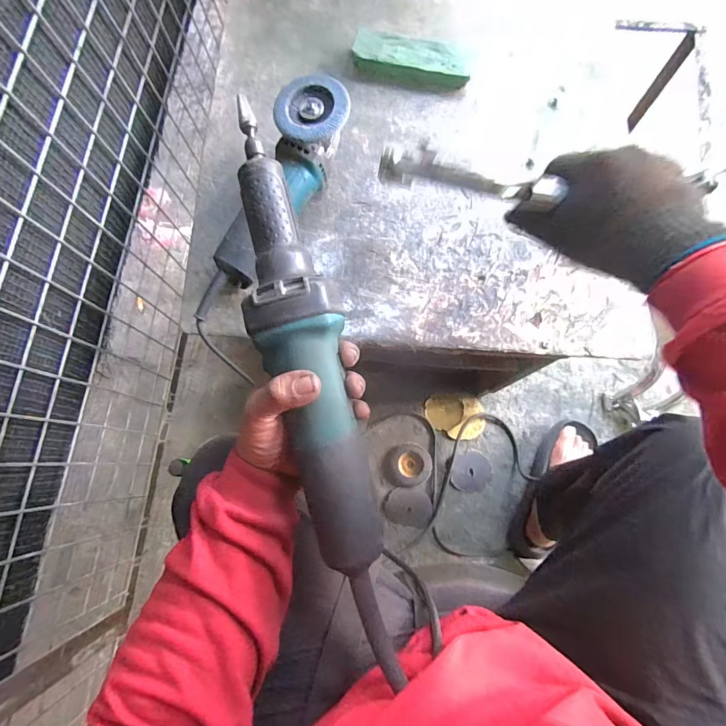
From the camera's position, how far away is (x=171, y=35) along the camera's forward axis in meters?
0.724

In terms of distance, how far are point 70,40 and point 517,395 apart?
0.970m

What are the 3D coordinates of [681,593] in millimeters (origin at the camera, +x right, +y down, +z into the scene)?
(286, 206, 362)

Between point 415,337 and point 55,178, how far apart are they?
504mm

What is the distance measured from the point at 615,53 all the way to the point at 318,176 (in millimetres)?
487

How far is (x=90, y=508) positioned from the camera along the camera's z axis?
636mm

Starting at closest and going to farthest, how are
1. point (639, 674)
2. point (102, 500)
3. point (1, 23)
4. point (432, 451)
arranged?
point (639, 674) < point (1, 23) < point (102, 500) < point (432, 451)

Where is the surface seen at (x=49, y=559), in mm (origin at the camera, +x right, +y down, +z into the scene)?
(-440, 276, 568)

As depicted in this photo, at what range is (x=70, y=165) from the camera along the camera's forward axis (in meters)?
0.537

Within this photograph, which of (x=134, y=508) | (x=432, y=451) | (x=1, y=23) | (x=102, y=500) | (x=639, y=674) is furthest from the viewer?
(x=432, y=451)

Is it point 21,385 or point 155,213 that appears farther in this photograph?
point 155,213

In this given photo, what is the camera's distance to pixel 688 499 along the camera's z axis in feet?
1.224

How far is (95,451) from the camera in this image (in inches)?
25.16

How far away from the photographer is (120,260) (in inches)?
25.89

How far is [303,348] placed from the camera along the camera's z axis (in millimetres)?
306

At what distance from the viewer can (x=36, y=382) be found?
1.702 feet

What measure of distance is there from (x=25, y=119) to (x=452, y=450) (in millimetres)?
869

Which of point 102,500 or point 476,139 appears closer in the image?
point 476,139

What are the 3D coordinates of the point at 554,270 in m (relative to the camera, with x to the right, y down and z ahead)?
(0.248, -0.119, 0.524)

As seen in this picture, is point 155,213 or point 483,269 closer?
point 483,269

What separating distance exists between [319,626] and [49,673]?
484mm

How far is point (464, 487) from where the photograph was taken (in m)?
0.876

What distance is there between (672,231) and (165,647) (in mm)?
469
